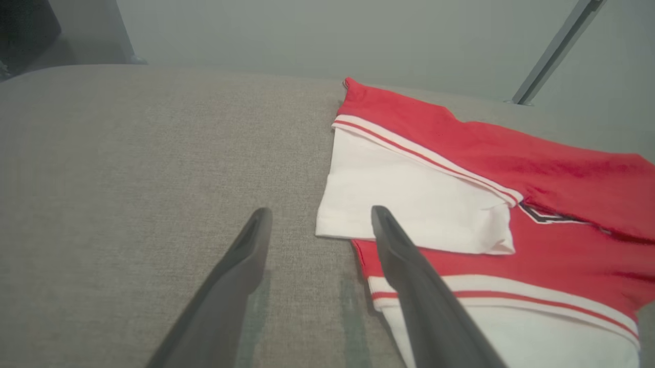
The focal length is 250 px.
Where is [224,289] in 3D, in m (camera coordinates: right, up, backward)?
(-0.027, -0.026, -0.068)

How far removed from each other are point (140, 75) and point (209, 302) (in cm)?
31.1

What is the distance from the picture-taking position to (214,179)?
7.01 inches

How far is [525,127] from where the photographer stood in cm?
30.0

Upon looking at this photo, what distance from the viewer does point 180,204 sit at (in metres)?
0.162

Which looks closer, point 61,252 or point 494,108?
point 61,252

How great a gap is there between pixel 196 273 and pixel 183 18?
1.972 feet

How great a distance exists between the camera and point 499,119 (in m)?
0.302

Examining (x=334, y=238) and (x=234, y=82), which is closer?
(x=334, y=238)

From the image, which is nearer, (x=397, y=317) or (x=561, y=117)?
(x=397, y=317)

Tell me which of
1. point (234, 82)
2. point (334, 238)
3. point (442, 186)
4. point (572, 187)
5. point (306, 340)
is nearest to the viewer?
point (306, 340)

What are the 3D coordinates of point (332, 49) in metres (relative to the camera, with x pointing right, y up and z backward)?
(0.017, 0.331, -0.563)

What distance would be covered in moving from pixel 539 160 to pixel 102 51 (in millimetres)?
1621

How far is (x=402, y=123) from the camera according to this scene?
0.731 ft

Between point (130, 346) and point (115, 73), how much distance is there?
0.963 ft

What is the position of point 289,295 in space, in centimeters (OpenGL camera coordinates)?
(-2.0, -5.4, -13.5)

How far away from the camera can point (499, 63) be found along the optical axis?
586 millimetres

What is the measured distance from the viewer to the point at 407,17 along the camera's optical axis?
51.5cm

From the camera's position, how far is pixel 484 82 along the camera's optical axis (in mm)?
625

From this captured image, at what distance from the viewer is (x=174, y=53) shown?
56.4 cm

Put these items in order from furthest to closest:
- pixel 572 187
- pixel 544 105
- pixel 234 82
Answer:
pixel 544 105
pixel 234 82
pixel 572 187

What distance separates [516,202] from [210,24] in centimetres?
63.2

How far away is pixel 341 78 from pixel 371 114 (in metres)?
0.444
